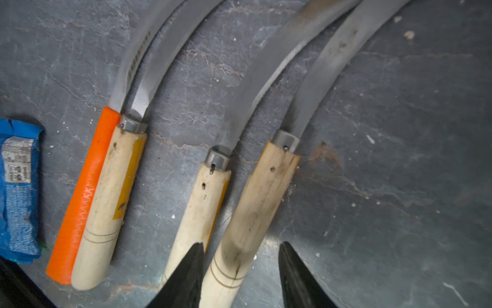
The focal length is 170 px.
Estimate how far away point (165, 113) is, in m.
0.130
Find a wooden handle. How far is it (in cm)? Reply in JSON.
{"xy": [111, 195], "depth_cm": 12.5}
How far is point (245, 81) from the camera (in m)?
0.105
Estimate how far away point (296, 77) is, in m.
0.105
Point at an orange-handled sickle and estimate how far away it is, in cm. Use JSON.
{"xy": [64, 254], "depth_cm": 14.2}
